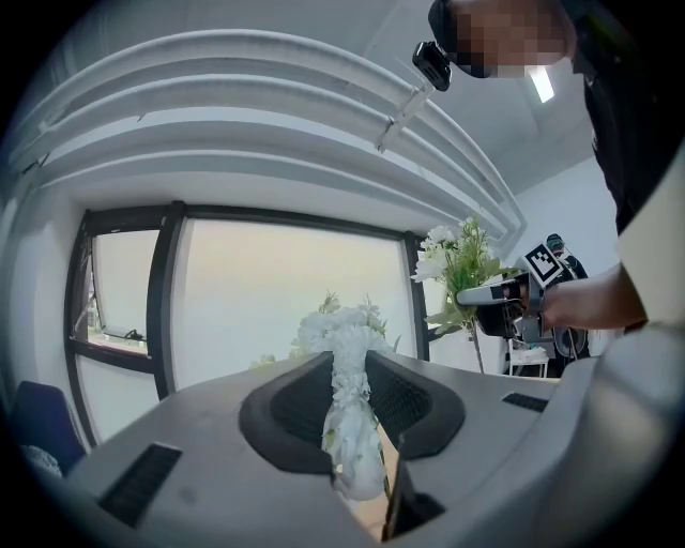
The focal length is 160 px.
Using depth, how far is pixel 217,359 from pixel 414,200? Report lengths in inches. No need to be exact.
approx. 60 in
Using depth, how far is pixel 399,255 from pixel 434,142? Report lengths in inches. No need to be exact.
approx. 33 in
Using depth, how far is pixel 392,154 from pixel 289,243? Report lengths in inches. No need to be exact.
approx. 32 in
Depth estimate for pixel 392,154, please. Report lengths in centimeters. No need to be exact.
approx. 80 cm
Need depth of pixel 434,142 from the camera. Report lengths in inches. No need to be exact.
approx. 27 in
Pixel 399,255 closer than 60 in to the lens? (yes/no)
yes
